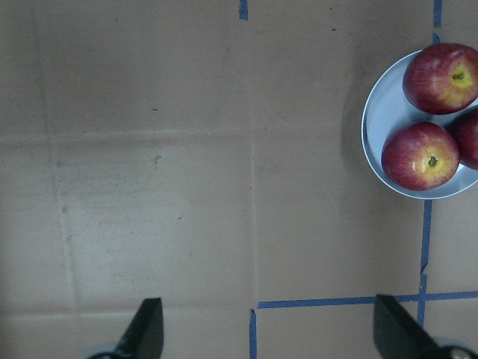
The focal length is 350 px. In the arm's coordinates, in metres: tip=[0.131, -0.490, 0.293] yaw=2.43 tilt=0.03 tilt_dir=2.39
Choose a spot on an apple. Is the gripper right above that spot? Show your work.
Apple: at (441, 78)
Going straight down, the gripper lands at: (245, 201)
Error right in the picture ≈ 0.206 m
Error up in the picture ≈ 0.139 m
Picture right, in the arm's axes = (cos(yaw), sin(yaw)) = (cos(2.43), sin(2.43)) = (-0.757, 0.653)
Picture up, in the arm's axes = (-sin(yaw), cos(yaw)) = (-0.653, -0.757)
Move = error right × picture right + error up × picture up = 0.206 × (-0.757, 0.653) + 0.139 × (-0.653, -0.757) = (-0.247, 0.029) m
Target = tip + move = (0.131, -0.490) + (-0.247, 0.029) = (-0.116, -0.461) m
Length of the move = √((-0.247)² + 0.029²) = 0.249 m
Lined up (within 0.02 m)? 0.249 ≥ 0.02, so no
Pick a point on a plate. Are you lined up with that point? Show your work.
Plate: at (389, 111)
Going straight down, the gripper lands at: (245, 201)
Error right in the picture ≈ 0.180 m
Error up in the picture ≈ 0.111 m
Picture right, in the arm's axes = (cos(yaw), sin(yaw)) = (cos(2.43), sin(2.43)) = (-0.757, 0.653)
Picture up, in the arm's axes = (-sin(yaw), cos(yaw)) = (-0.653, -0.757)
Move = error right × picture right + error up × picture up = 0.180 × (-0.757, 0.653) + 0.111 × (-0.653, -0.757) = (-0.209, 0.034) m
Target = tip + move = (0.131, -0.490) + (-0.209, 0.034) = (-0.078, -0.456) m
Length of the move = √((-0.209)² + 0.034²) = 0.212 m
Lined up (within 0.02 m)? 0.212 ≥ 0.02, so no
